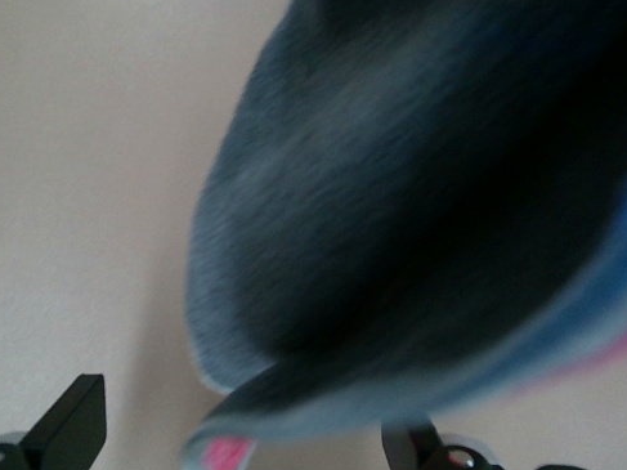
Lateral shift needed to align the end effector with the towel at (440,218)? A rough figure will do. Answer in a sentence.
Compared with the fingertips, the towel at (440,218) sits off to the side by 4 cm right.

